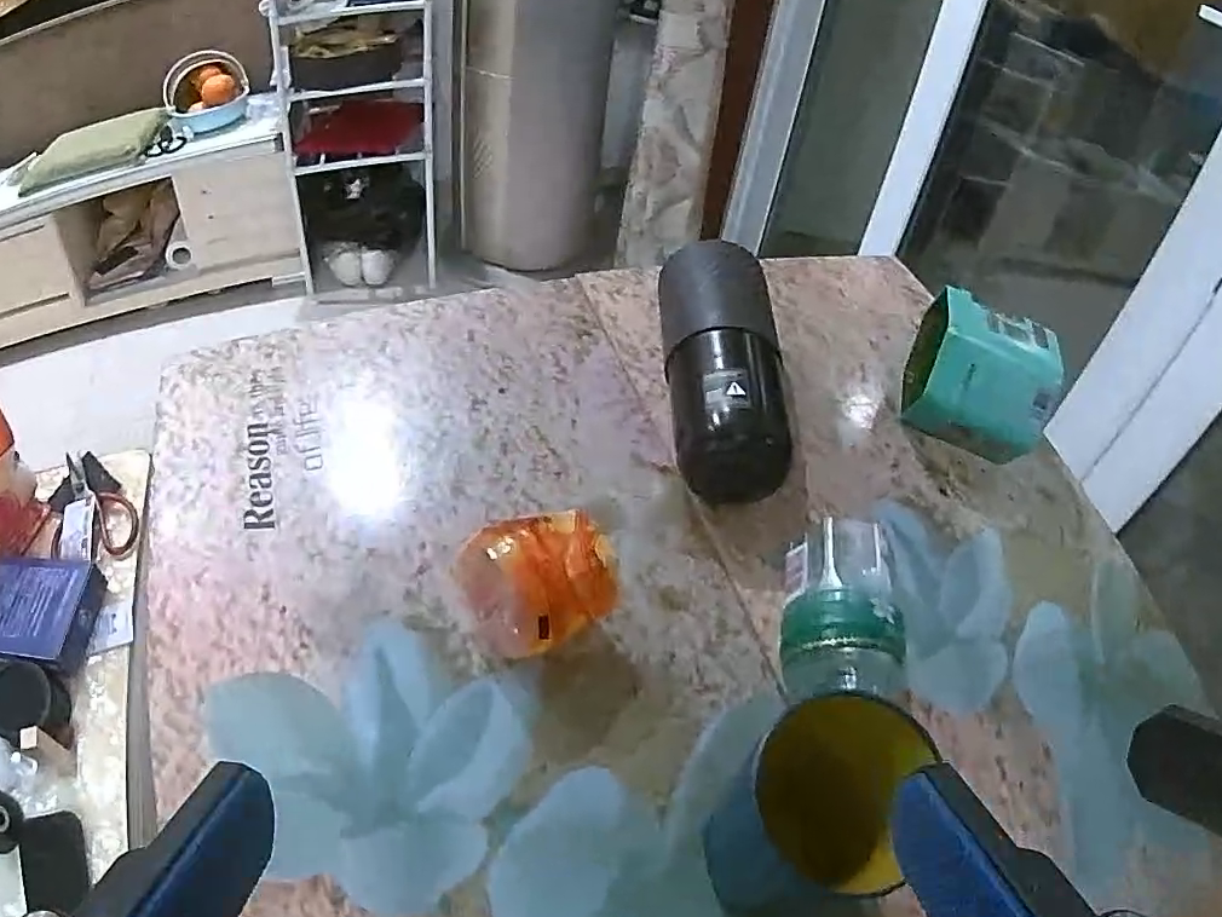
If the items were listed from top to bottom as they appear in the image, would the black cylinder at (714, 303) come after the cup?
no

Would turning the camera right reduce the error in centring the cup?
yes

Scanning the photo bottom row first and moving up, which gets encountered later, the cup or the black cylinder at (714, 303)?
the black cylinder

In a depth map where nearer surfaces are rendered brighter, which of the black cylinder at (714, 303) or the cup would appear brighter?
the cup

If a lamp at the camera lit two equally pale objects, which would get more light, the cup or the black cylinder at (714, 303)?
the cup

